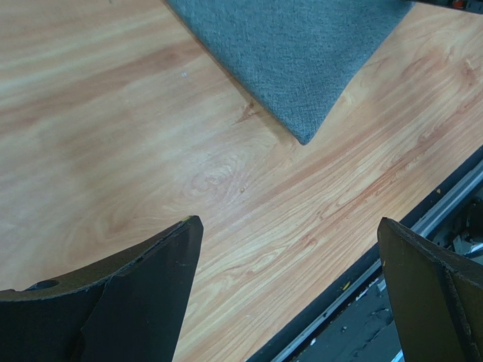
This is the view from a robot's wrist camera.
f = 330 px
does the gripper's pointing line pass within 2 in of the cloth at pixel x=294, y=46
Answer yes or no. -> yes
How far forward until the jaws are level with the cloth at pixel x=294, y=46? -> Still 0.205 m.
